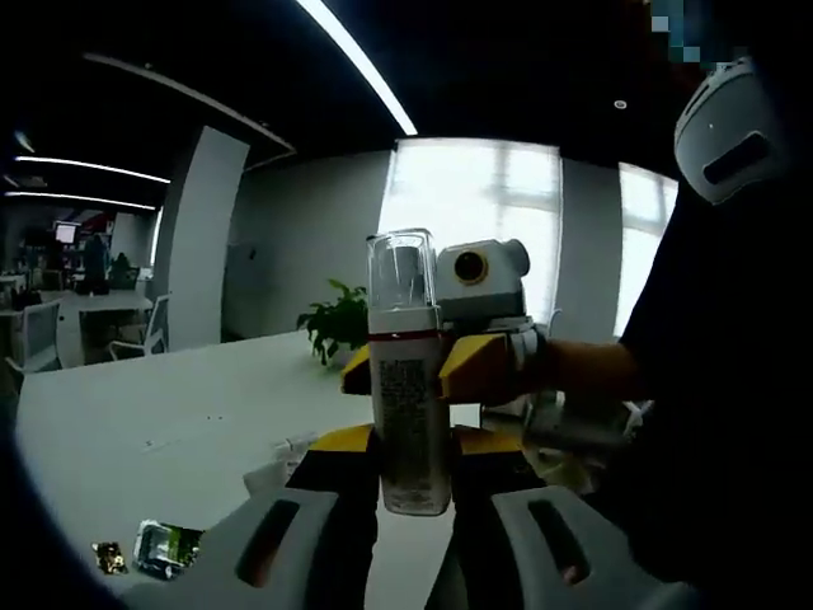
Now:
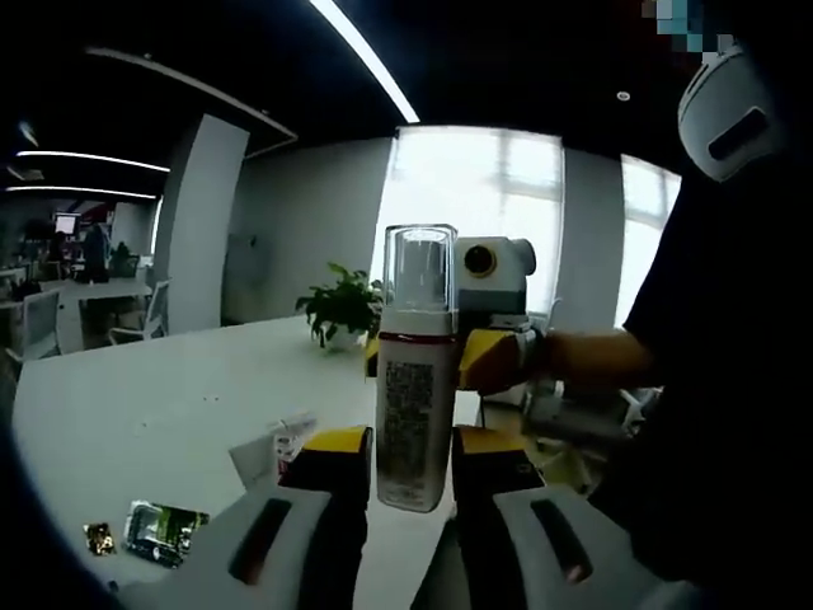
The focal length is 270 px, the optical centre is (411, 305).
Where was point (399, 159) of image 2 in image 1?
[398, 172]
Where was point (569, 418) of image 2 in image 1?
[570, 428]
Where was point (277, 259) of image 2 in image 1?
[277, 273]
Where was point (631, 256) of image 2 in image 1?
[630, 263]
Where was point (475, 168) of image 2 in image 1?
[473, 180]
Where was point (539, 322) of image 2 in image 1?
[540, 329]
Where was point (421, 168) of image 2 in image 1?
[419, 181]
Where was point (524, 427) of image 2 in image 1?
[524, 438]
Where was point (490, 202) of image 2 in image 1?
[487, 214]
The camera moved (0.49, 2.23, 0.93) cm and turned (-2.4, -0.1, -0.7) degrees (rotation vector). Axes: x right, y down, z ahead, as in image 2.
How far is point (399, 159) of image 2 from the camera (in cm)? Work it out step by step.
Same point in image 1: (398, 172)
Lens distortion: too large to triangulate
Depth by eye ≈ 252.0 cm
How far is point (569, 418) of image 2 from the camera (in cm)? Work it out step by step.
Same point in image 1: (570, 428)
Lens distortion: too large to triangulate
Depth by eye ≈ 142.6 cm
